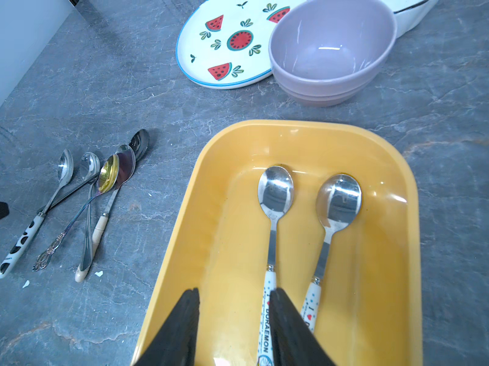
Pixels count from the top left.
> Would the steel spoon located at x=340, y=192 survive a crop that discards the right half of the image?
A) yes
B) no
B
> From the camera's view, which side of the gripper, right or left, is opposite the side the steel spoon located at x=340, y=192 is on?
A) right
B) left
B
